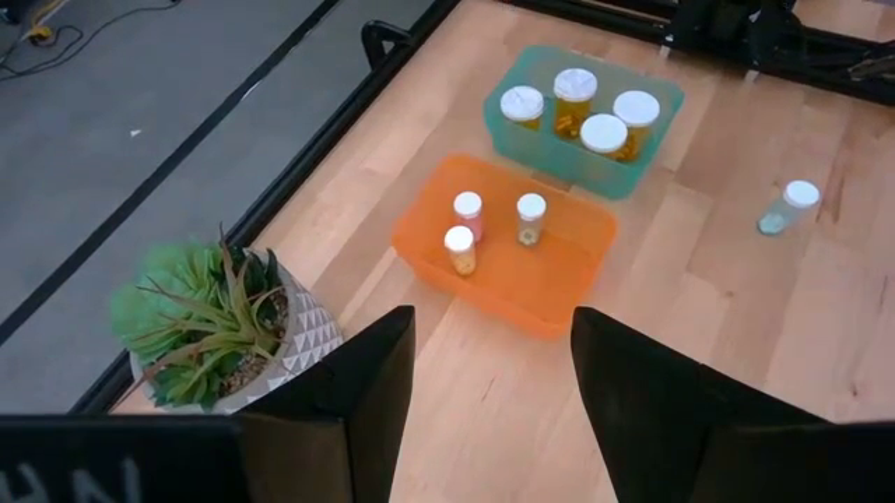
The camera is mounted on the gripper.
Which vertical direction in the frame moves the gripper away from the round white cap located at [635, 109]? Answer: down
On screen, must the small white-capped medicine bottle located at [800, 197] move down or up to reach the orange bin located at [529, 284]? Answer: down
Are the gripper's fingertips right or left of the orange bin located at [529, 284] from this viewpoint? Answer: left
Along the horizontal axis of the image, is the round white cap located at [635, 109] left or right of the small white-capped medicine bottle? Answer: left
